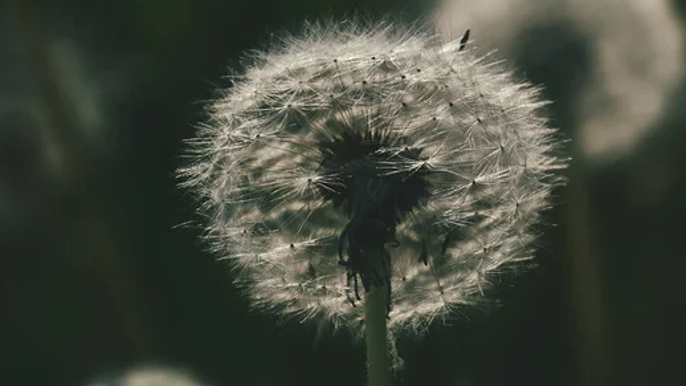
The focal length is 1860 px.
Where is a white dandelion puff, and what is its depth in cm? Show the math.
Location: (371, 173)
Endpoints: (183, 181), (562, 165)
Size in the image = sqrt((562 - 183)^2 + (181 - 165)^2) = 379 px
Actual size: about 4.9 cm
Distance from the camera = focal length * actual size / size in the image = 1860 * 4.9 / 379 = 24.0 cm
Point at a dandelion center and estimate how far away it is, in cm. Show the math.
Location: (370, 198)
Endpoints: (368, 289), (371, 131)
Size in the image = sqrt((371 - 368)^2 + (289 - 131)^2) = 158 px
Actual size: about 1.9 cm
Distance from the camera = focal length * actual size / size in the image = 1860 * 1.9 / 158 = 22.4 cm
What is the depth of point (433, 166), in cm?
23.3
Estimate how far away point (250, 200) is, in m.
0.246
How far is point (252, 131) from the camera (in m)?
0.245
